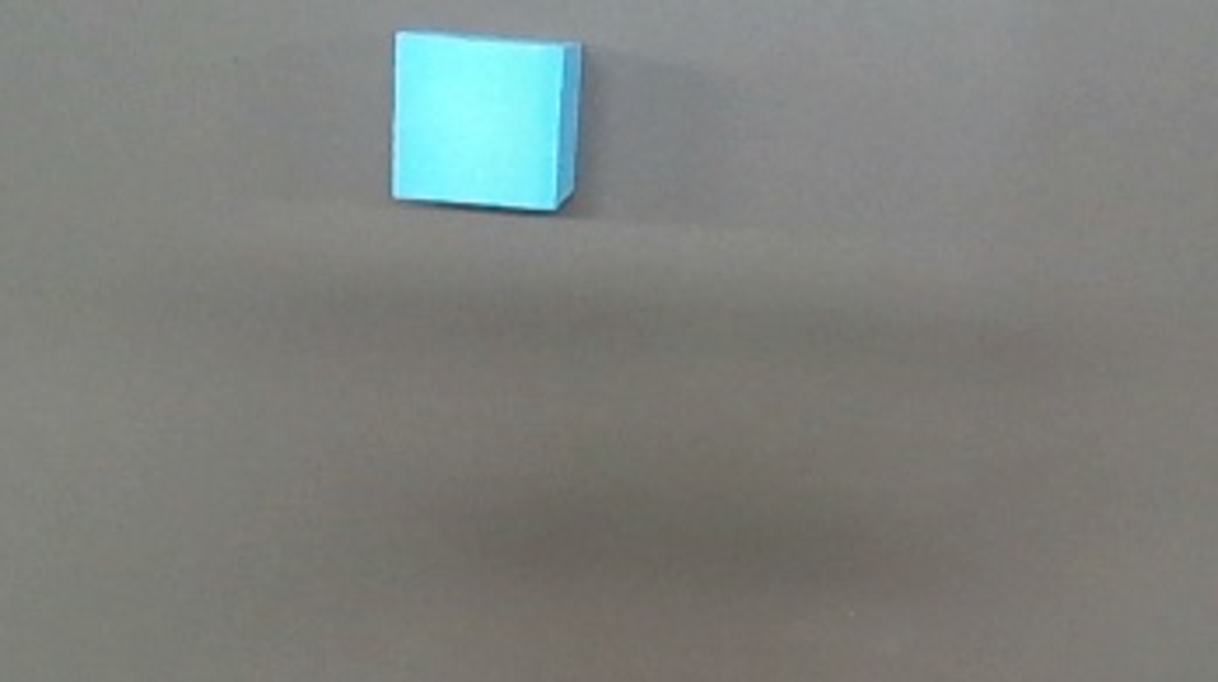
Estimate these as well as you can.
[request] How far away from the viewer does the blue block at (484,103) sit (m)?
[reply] Roughly 0.494 metres.
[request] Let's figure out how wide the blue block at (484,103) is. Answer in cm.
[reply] Roughly 6.5 centimetres.
